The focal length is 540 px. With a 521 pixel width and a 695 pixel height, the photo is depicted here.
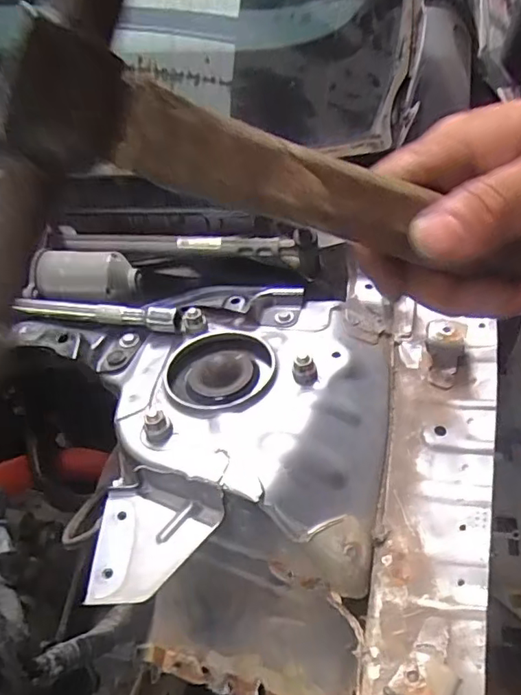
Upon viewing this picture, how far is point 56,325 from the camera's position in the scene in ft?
1.62

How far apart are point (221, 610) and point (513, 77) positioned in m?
0.79

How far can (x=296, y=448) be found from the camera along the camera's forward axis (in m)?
0.38

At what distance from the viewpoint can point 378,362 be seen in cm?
45.8

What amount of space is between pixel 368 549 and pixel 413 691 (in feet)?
0.31

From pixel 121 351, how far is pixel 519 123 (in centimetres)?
36.5

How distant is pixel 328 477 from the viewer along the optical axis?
1.230 ft

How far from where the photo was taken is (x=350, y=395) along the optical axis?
420 millimetres

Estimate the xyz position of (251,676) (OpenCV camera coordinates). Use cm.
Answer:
(-0.5, 27.2, 43.3)

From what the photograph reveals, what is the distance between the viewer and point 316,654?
399mm

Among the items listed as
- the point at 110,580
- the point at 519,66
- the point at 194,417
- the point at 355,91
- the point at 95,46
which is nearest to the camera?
the point at 95,46

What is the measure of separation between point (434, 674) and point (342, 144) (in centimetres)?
46.7

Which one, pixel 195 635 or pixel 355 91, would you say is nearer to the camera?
pixel 195 635

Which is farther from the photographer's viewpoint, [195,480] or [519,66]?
[519,66]

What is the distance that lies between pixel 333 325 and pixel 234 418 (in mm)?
130

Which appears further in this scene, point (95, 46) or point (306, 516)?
point (306, 516)

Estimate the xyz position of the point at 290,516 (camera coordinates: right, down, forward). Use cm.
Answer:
(2.2, 11.4, 35.4)

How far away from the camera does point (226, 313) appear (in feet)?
1.61

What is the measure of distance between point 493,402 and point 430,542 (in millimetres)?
134

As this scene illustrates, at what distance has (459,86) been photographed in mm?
655

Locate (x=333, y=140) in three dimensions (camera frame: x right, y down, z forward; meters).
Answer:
(0.077, -0.206, 0.546)

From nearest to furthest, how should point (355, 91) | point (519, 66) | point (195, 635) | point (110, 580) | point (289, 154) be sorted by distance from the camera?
point (289, 154) → point (110, 580) → point (195, 635) → point (355, 91) → point (519, 66)

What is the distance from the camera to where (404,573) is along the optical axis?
0.35 meters
